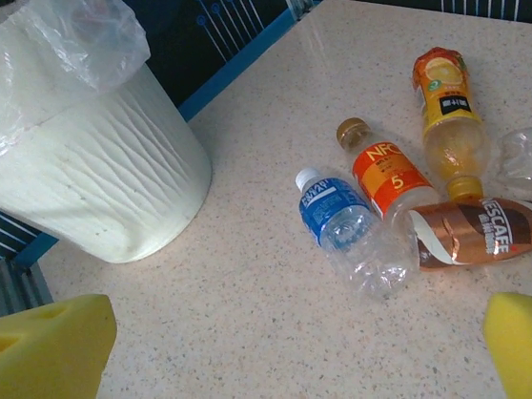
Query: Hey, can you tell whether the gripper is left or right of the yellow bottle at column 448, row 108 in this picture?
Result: left
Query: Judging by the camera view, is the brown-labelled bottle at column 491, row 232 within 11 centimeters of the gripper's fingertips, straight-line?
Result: no
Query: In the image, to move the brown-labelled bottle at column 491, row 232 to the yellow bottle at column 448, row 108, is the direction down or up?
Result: up
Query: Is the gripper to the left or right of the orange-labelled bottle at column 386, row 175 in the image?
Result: left
